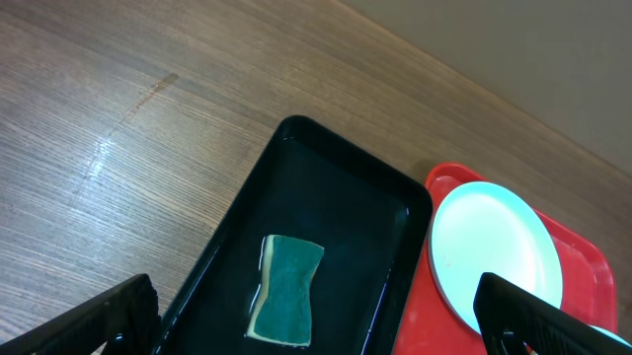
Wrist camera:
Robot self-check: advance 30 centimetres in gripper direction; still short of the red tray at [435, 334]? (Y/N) N
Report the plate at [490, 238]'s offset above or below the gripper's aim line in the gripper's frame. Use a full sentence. The up/down offset of the plate at [490, 238] from the tool axis, in the gripper frame, is 17.0 centimetres down.
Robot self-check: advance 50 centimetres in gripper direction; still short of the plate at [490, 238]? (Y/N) N
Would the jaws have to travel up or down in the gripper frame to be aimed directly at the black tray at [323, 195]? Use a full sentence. For pointing at the black tray at [323, 195], the required vertical shift in the gripper's own frame is down.
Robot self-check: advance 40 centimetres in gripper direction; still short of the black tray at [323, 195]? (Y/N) N
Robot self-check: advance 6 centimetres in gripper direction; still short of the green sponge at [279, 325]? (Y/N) Y
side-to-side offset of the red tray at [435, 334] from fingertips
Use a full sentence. To line the gripper up with the red tray at [435, 334], it needs to move 12.7 centimetres right.
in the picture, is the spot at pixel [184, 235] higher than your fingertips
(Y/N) Y.
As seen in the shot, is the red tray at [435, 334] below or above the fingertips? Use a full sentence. The red tray at [435, 334] appears below the fingertips in the shot.
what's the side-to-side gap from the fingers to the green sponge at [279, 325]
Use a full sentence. To line the gripper up with the green sponge at [279, 325], it needs to move 3.0 centimetres left.
